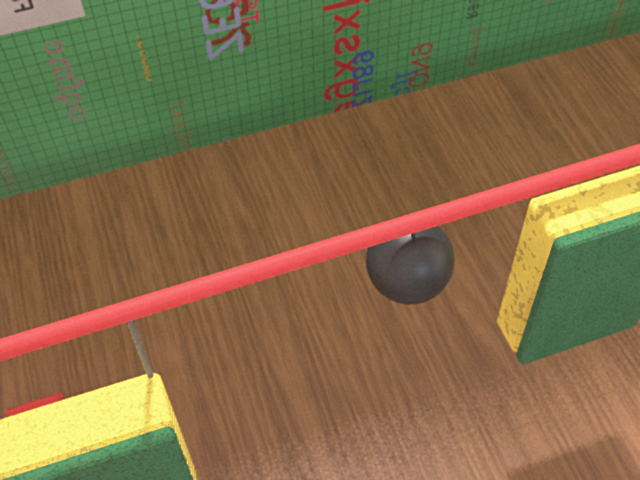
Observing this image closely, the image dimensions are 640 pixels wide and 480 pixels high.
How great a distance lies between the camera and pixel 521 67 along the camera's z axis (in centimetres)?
64.4

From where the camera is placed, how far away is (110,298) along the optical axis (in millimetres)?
532

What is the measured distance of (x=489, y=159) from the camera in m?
0.59

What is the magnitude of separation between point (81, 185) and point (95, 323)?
30.2 cm

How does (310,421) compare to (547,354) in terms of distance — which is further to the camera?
(310,421)

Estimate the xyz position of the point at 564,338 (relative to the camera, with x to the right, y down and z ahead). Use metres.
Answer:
(0.112, 0.045, 0.401)

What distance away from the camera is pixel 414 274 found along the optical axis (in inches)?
13.07

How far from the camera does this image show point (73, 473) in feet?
1.07

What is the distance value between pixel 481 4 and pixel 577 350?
28.6 centimetres

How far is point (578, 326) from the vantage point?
396 mm

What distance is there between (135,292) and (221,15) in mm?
195

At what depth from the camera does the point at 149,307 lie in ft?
1.00

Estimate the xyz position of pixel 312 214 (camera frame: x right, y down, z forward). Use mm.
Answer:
(-5, -17, 567)

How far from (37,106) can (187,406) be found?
0.24m

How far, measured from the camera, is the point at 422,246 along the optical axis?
33.2 centimetres

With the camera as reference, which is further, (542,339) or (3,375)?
(3,375)

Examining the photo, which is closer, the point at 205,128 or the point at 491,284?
the point at 491,284
